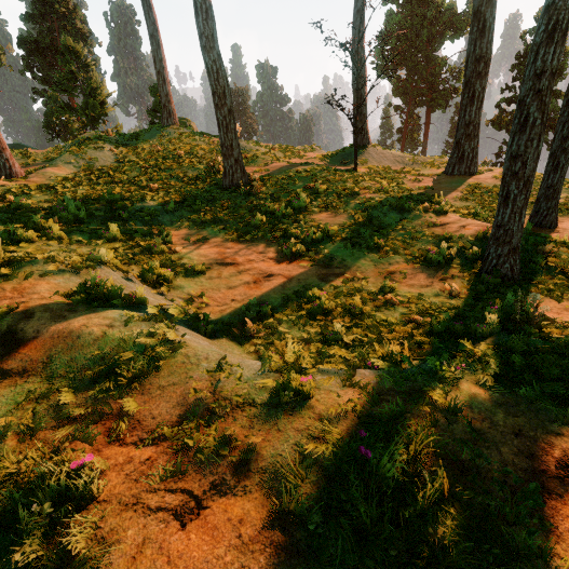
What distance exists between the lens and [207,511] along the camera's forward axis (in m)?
2.43

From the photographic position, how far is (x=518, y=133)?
6715 millimetres

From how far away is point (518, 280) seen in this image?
770cm

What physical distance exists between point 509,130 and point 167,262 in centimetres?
4845

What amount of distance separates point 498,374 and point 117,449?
3.89m

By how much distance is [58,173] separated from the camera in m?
15.2

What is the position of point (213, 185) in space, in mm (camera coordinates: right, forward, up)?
(-3058, 15701, 4313)

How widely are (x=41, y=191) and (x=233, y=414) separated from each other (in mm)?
13014

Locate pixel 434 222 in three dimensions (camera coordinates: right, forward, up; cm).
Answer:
(480, 1078, 194)

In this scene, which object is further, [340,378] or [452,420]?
[340,378]

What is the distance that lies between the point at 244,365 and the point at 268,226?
27.3ft

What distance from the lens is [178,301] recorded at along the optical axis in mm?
7709

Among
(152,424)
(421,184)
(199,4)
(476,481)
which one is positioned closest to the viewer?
(476,481)

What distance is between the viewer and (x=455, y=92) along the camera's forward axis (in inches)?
1914

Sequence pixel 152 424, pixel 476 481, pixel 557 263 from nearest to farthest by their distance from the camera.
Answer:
pixel 476 481
pixel 152 424
pixel 557 263

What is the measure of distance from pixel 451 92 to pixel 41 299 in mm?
57636

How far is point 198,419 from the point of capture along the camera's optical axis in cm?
316

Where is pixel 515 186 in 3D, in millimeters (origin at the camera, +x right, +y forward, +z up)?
(4838, 7001, 2041)

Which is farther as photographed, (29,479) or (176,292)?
(176,292)

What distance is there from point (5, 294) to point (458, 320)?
24.6 feet

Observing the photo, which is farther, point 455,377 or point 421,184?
point 421,184

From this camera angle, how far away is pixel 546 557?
1.92 meters

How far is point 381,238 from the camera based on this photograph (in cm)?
1017
